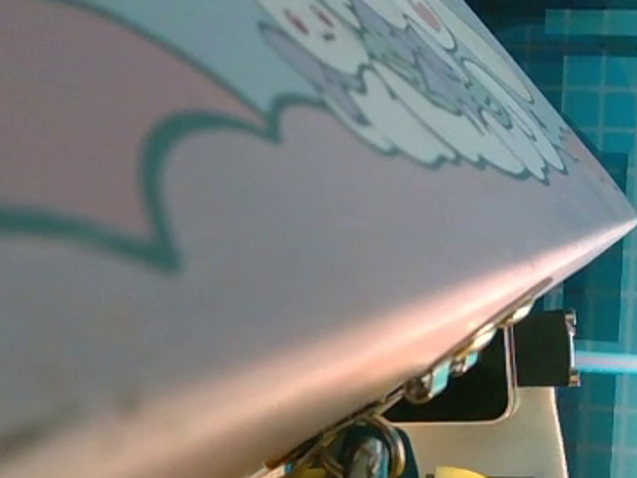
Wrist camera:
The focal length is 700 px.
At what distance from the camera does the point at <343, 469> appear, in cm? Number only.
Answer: 7.6
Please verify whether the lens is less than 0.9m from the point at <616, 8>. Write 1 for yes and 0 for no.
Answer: 1
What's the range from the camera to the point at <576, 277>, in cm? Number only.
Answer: 63.1
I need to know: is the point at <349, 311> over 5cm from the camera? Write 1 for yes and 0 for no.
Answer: 1
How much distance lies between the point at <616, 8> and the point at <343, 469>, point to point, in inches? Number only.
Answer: 26.1
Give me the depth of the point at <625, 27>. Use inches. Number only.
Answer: 24.7
